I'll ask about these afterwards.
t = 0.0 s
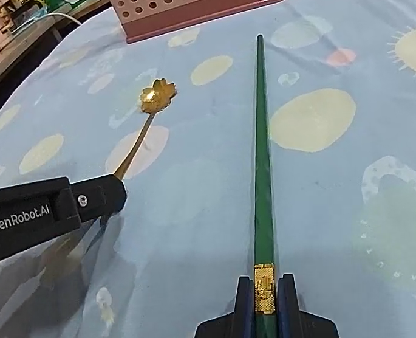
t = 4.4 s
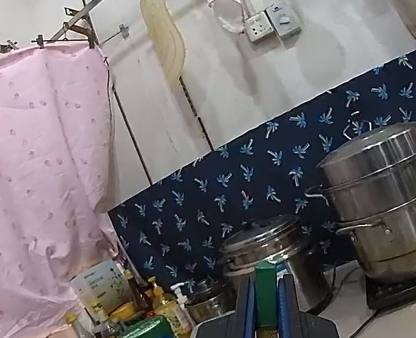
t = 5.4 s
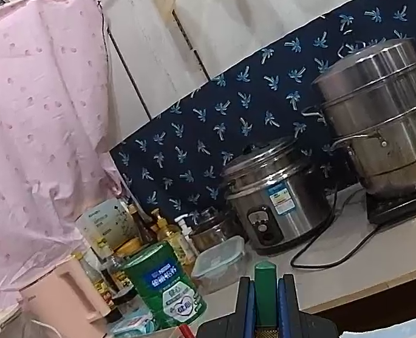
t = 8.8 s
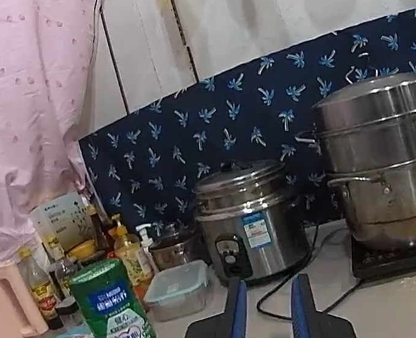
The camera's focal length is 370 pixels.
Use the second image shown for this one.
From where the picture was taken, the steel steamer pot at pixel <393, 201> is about 69.3 cm away.
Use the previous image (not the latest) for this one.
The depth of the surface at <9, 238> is 92.2 cm.
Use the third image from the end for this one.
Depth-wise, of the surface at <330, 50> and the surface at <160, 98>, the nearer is the surface at <330, 50>.
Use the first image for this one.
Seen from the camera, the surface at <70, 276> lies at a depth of 17.4 cm.
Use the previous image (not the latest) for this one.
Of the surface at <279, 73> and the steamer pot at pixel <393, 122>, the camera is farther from the surface at <279, 73>.
